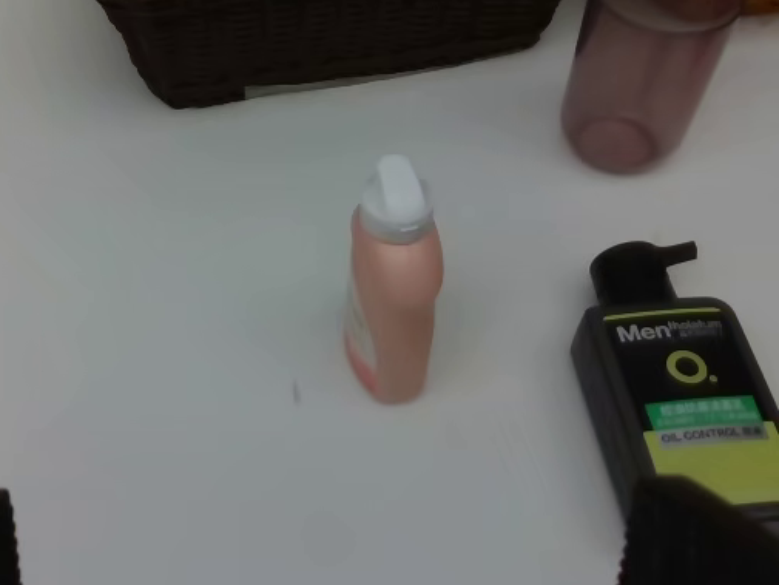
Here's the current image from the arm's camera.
Prompt: you're the gripper. is the pump bottle located at (x=687, y=378) less than 70 centimetres from your fingertips?
Response: yep

Prompt: From the wrist camera, does the cup show up left or right of the gripper?
Response: right

Prompt: Is the pink bottle located at (x=394, y=295) within a radius of 20 centimetres around the gripper fingertips?
Response: nope

Prompt: Project the fingertip-to-cup vector onto the approach axis: how long is it, in centimetres? Round it. Don't use digits.
Response: thirty-four centimetres

